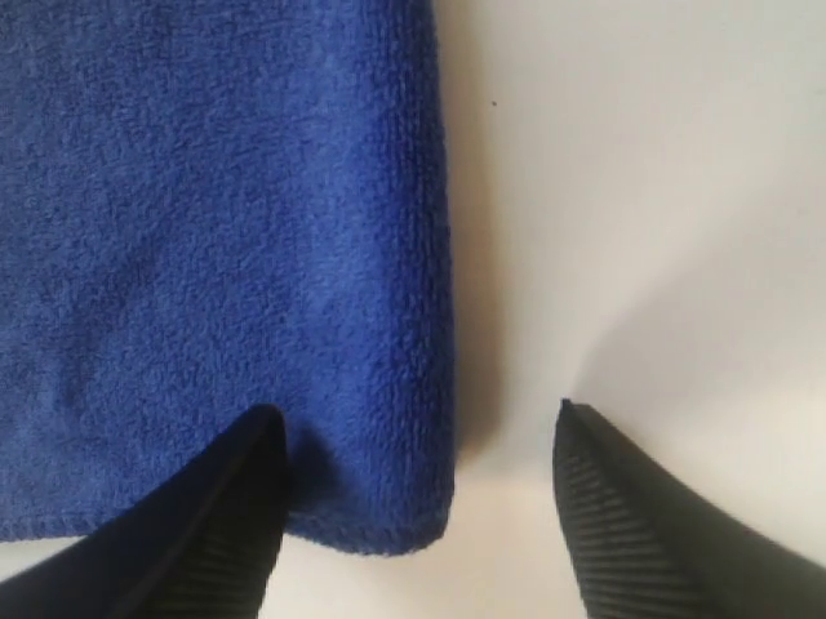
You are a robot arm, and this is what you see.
[request] How far is it from the fingertips to the blue towel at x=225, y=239? Answer in millimetres. Leave out the unit.
[reply] 54
